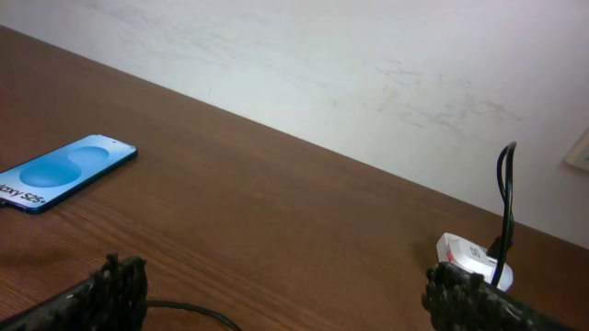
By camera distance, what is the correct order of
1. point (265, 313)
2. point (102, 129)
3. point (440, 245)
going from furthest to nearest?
point (102, 129) > point (440, 245) > point (265, 313)

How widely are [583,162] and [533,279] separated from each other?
9.42 inches

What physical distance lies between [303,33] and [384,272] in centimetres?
43.6

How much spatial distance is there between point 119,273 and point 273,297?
234 mm

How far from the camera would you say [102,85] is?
609 millimetres

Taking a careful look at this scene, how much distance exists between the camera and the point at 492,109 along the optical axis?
52.5 centimetres

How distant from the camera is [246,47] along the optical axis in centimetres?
59.9

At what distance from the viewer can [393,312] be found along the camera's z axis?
12.38 inches

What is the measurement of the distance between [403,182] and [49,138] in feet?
1.964

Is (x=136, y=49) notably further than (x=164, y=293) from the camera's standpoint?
Yes

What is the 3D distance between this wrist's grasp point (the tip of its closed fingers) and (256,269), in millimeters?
234

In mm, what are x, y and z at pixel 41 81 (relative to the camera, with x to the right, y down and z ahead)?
(-462, -154, 547)

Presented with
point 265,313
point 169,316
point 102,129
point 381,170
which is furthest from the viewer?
point 381,170

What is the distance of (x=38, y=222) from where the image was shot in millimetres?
288

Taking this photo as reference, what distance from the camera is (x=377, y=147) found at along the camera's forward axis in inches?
24.00

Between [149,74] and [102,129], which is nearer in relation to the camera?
[102,129]

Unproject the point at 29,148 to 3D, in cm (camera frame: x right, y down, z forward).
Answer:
(-33.5, -2.1, 37.8)

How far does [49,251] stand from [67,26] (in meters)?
0.664

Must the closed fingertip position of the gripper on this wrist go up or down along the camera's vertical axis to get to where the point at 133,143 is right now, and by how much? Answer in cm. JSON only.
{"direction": "up", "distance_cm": 6.6}

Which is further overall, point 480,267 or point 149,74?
point 149,74

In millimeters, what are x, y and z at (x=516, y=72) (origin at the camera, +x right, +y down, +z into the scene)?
(376, -154, 494)

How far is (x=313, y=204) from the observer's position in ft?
1.467

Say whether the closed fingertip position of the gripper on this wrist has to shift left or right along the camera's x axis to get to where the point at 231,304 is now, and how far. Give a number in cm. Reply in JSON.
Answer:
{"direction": "left", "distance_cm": 5.5}

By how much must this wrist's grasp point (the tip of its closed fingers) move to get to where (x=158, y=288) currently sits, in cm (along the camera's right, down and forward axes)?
(-11.9, 7.6, 17.0)

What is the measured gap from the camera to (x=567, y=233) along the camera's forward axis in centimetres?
57.5

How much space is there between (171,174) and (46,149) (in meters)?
0.159

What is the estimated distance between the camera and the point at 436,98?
54.3cm
